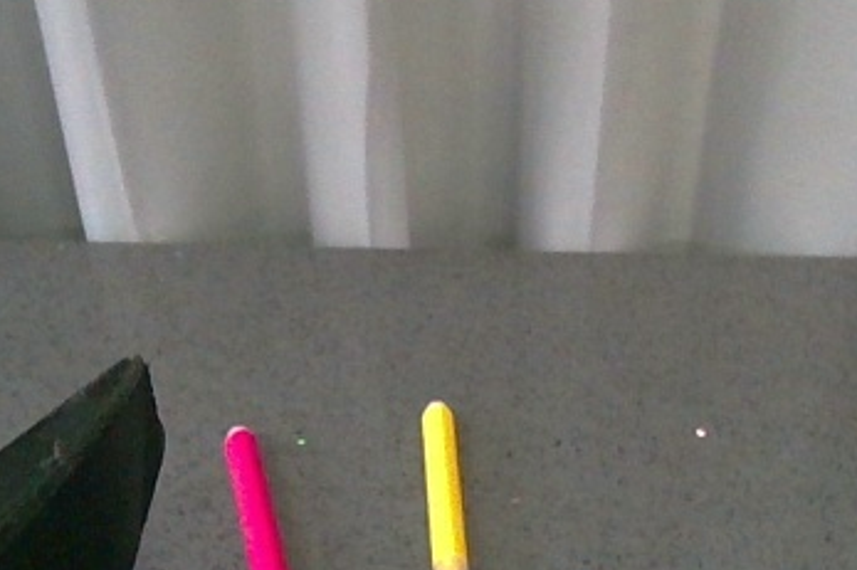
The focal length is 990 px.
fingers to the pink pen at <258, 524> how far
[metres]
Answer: 0.372 metres
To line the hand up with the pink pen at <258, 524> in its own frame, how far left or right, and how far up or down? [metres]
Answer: Left 0.100 metres, down 0.282 metres
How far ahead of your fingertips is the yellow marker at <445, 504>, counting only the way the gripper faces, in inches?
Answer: 9.1 inches
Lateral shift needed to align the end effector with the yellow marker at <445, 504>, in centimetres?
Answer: Left 1.8 centimetres
